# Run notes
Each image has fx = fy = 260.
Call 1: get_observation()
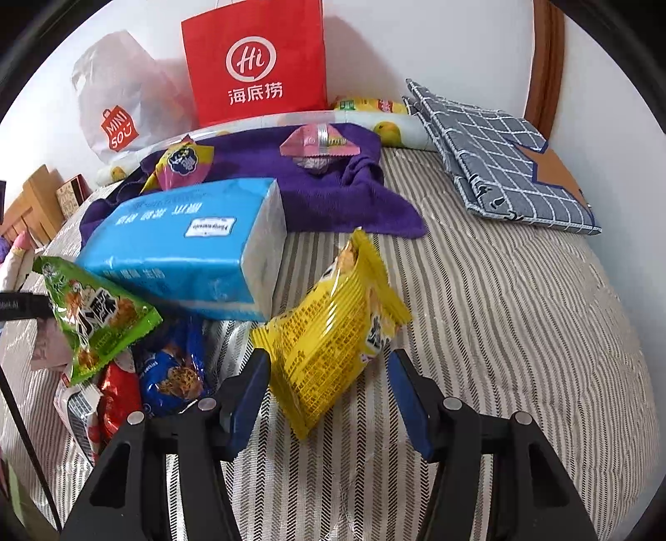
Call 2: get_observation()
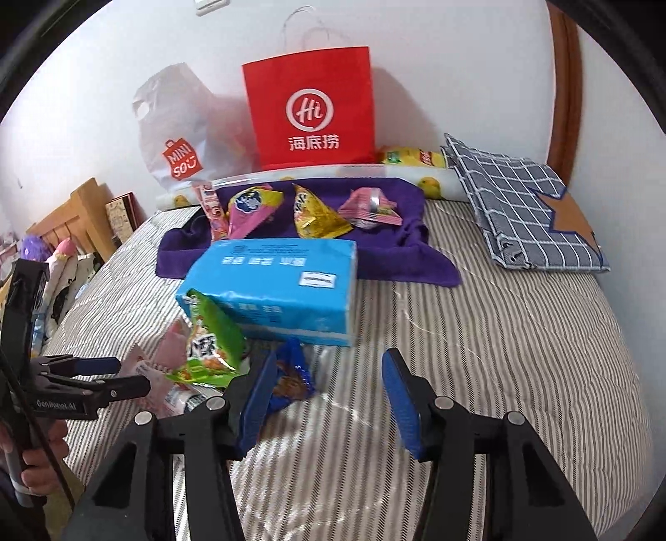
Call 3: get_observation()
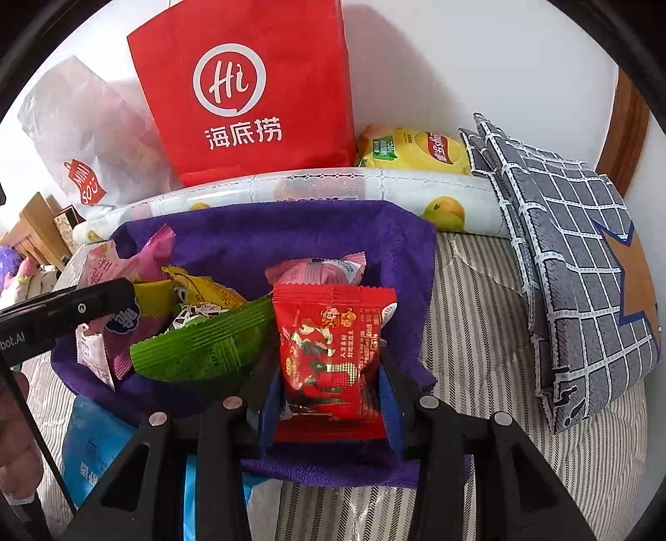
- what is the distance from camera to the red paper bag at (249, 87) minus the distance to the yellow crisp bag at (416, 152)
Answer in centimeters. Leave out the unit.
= -7.6
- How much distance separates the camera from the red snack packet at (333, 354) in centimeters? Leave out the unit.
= 9.6
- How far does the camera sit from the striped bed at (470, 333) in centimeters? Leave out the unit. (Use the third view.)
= 17.4
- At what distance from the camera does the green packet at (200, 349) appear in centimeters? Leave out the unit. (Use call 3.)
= 9.3
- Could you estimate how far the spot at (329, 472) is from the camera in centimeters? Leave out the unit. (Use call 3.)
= 9.9
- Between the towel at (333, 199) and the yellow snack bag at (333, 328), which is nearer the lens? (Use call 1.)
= yellow snack bag
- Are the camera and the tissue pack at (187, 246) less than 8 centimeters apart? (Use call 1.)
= no
